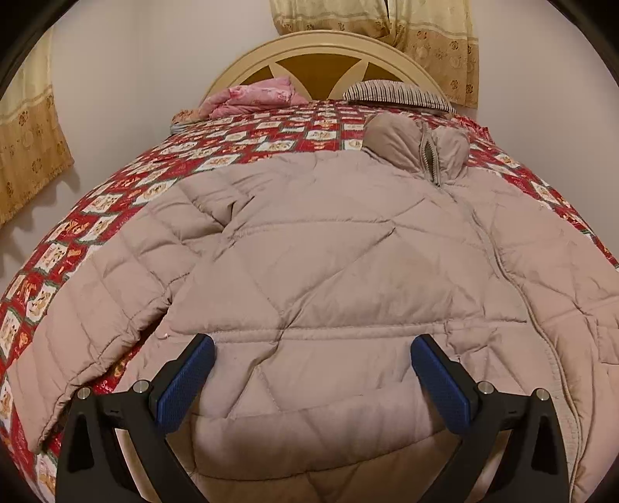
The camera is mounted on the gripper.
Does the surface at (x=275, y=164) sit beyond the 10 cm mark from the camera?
Yes
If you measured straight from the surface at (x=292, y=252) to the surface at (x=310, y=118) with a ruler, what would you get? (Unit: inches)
Roughly 29.3 in
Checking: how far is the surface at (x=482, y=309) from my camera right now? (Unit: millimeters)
Roughly 116 mm
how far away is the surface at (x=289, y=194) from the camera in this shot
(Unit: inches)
Roughly 8.4 in
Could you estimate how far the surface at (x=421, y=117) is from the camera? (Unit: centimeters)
Roughly 85.0 cm
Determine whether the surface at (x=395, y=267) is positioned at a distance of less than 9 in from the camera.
Yes
